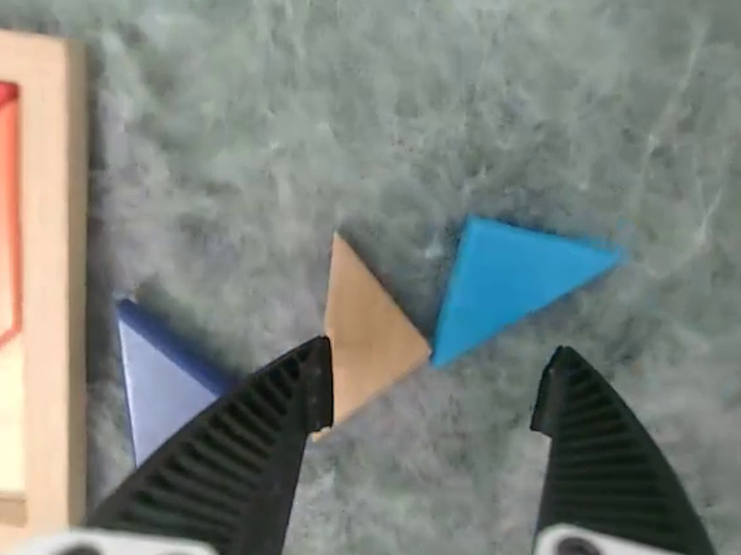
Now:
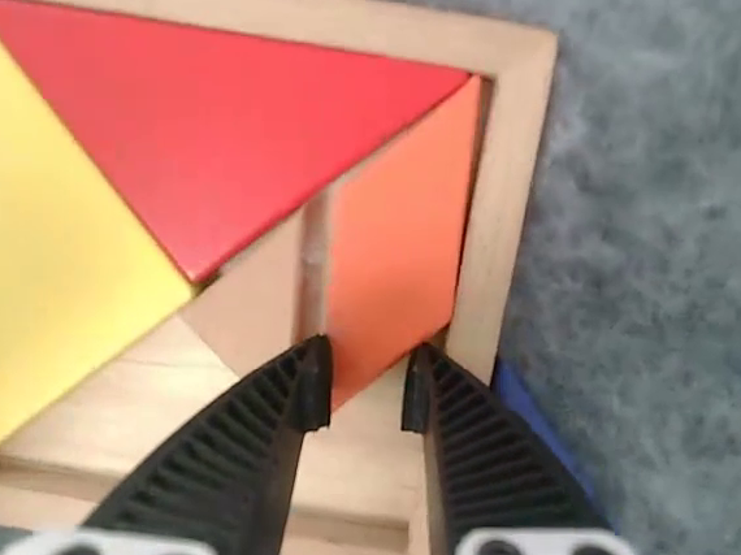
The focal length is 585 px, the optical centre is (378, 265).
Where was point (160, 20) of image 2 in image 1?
out of view
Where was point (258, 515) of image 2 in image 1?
on the gripper
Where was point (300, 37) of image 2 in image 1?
out of view
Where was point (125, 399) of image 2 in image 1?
out of view
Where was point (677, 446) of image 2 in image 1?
hidden
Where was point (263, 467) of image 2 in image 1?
on the gripper
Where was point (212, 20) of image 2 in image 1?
out of view
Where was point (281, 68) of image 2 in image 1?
out of view
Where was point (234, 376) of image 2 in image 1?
out of view
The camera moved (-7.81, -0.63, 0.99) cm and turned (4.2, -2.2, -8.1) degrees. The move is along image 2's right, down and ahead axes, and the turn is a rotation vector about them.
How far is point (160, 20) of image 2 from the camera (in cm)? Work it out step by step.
Match in image 1: out of view, so can't triangulate
Depth ≈ 11.2 cm
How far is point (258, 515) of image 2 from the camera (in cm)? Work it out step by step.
Match in image 1: it moves with the camera, so can't triangulate
Depth ≈ 8.3 cm
